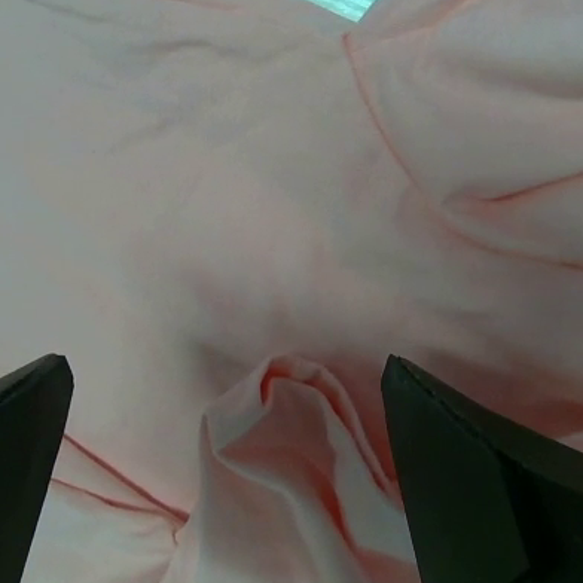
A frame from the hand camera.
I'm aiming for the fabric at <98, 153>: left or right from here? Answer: left
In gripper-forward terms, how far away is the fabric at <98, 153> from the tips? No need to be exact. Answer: 9 centimeters
